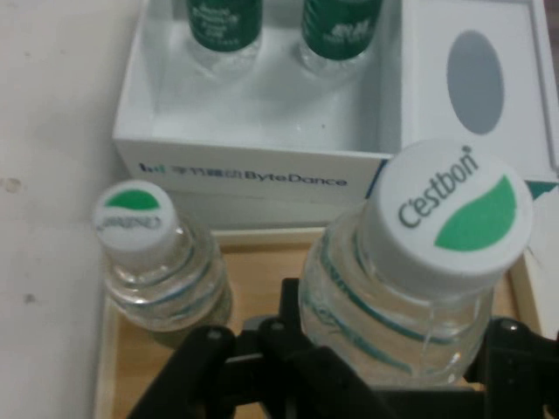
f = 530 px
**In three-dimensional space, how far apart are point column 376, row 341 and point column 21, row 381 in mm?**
314

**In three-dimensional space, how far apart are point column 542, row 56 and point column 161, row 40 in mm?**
295

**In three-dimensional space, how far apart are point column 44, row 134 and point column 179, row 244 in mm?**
261

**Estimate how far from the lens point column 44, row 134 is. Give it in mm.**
434

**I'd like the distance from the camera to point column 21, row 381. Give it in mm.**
359

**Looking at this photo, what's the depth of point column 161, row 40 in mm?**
443

